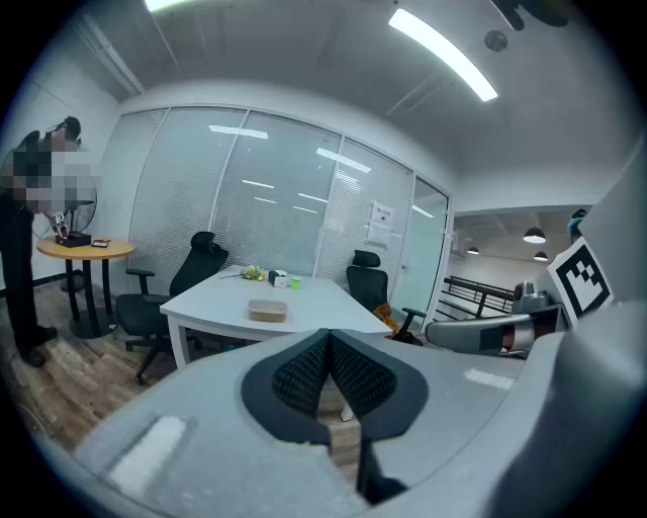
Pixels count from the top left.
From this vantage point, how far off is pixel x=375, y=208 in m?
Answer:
1.69 m
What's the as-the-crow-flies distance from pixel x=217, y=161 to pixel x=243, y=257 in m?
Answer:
0.99 m
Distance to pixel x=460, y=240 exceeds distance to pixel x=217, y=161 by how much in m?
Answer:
1.29 m
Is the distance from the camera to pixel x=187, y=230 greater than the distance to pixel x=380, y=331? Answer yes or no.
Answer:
Yes
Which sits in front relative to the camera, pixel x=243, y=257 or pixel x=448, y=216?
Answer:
Pixel x=243, y=257
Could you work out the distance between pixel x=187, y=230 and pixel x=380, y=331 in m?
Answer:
1.75 m
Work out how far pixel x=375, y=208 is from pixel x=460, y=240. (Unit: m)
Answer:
2.24 m
